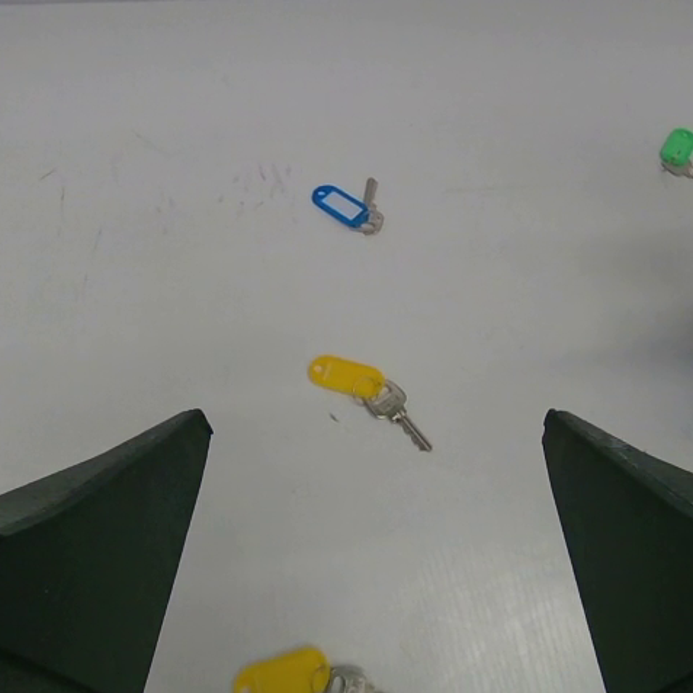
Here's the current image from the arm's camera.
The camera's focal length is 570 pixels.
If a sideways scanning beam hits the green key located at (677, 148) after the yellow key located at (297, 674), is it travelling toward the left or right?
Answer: right
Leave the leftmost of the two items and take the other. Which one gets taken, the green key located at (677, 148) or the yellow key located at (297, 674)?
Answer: the green key
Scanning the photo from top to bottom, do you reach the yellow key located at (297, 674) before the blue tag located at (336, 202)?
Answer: no
